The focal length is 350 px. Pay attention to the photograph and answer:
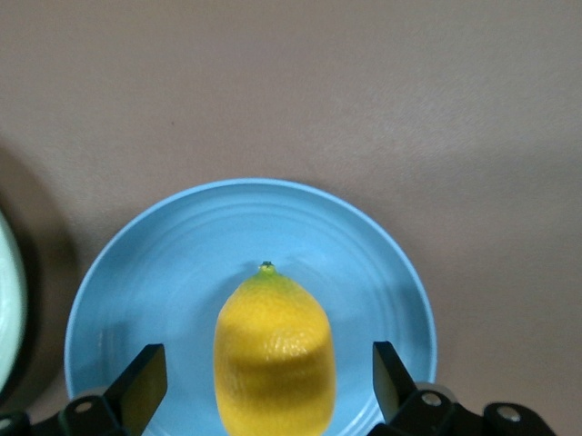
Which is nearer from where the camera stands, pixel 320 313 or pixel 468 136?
pixel 320 313

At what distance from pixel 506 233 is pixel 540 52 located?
0.11m

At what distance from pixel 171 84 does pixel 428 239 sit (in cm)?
17.1

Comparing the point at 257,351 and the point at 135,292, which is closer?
the point at 257,351

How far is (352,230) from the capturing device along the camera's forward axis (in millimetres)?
195

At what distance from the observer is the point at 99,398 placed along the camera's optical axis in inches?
4.20

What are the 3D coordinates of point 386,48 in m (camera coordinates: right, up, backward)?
(0.052, 0.097, -0.197)

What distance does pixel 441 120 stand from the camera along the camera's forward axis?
0.20 m

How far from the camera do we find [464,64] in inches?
7.89

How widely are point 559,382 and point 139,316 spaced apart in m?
0.26

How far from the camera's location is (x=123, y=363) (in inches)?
7.41

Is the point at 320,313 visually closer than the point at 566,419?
Yes

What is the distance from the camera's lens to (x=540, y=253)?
212mm

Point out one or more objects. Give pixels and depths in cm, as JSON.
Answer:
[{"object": "blue plate", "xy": [136, 282], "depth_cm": 18.4}, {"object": "yellow lemon", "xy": [273, 351], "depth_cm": 14.6}]

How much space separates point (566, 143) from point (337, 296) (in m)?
0.16

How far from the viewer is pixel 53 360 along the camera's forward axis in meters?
0.20

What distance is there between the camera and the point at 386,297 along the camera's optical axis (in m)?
0.20

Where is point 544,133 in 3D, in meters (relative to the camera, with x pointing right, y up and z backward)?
(0.149, 0.051, -0.206)
